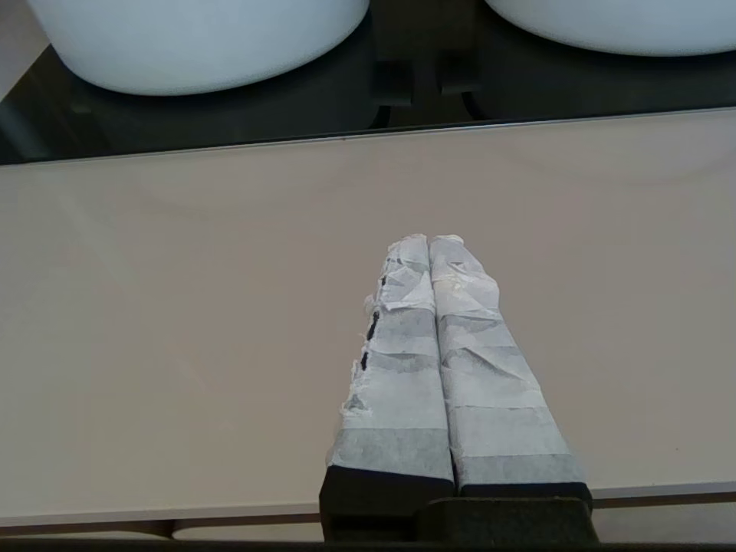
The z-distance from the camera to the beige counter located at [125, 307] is 304 mm.
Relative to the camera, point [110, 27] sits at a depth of 402 mm.
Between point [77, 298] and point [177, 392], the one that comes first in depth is point [177, 392].
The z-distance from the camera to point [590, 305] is 271 mm.
